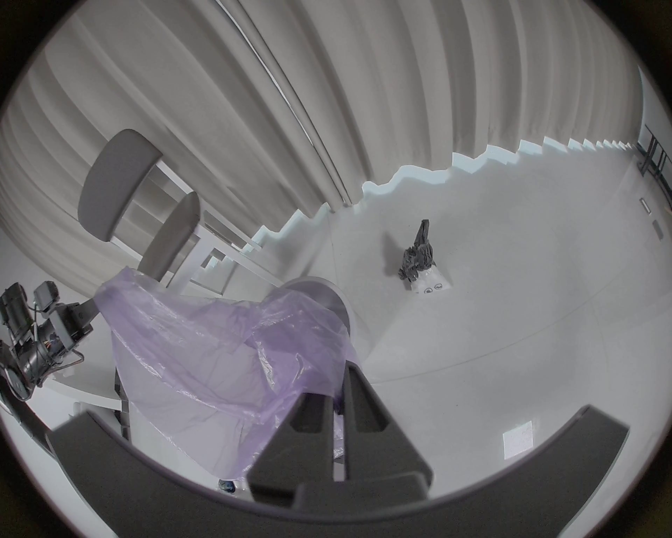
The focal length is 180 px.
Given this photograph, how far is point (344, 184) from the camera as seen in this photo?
0.647m

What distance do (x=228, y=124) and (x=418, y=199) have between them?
0.744 m

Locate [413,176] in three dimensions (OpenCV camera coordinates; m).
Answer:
(0.349, -0.413, 0.709)

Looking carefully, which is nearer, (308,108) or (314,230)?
(308,108)

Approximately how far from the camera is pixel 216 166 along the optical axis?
20.80 inches

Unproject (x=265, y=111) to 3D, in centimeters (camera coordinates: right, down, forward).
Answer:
(-23.1, -52.0, 45.7)

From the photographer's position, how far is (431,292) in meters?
0.484

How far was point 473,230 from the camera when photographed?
1.650ft

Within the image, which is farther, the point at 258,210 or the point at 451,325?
the point at 258,210

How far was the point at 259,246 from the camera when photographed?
34.70 inches

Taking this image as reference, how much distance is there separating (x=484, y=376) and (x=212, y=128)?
1091mm

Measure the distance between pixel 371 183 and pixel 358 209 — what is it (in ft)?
0.561

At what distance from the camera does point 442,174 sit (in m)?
0.654

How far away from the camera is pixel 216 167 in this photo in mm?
532

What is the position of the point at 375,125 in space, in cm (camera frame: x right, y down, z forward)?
(13.5, -48.6, 50.6)

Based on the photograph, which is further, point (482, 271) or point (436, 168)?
point (436, 168)

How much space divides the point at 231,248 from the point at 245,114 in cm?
42.2

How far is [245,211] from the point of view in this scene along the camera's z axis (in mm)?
844

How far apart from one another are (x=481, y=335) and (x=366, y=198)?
2.188ft

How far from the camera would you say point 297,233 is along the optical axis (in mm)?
832

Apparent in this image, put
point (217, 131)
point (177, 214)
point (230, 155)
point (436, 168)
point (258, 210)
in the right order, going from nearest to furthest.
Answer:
point (177, 214)
point (217, 131)
point (230, 155)
point (436, 168)
point (258, 210)

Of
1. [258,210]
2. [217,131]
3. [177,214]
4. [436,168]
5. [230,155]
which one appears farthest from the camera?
[258,210]

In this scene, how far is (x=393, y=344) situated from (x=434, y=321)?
12.8 centimetres
